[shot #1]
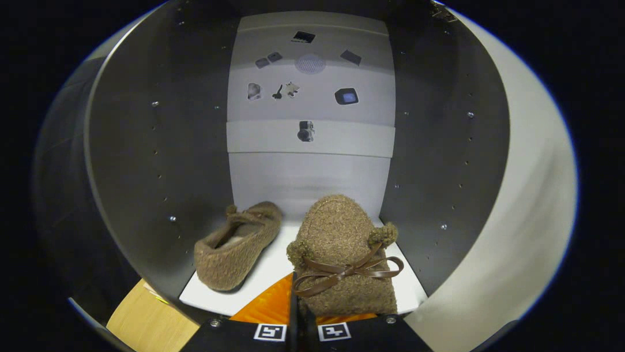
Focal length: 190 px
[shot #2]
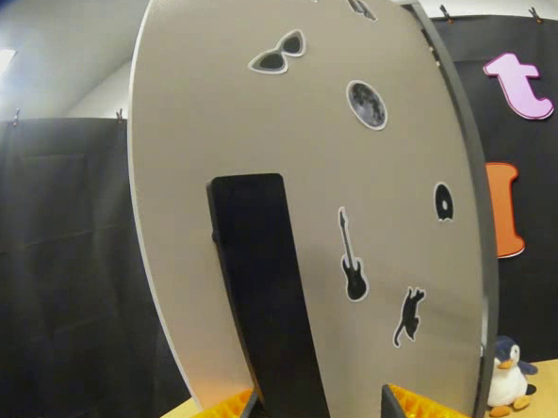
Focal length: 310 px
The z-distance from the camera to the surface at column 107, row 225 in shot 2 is 107.3 centimeters.
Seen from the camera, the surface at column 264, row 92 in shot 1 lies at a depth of 33.9 centimeters.
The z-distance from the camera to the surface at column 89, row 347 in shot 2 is 90.7 centimeters.
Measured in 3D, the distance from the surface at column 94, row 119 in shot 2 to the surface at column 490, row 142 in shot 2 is 144.8 centimeters.
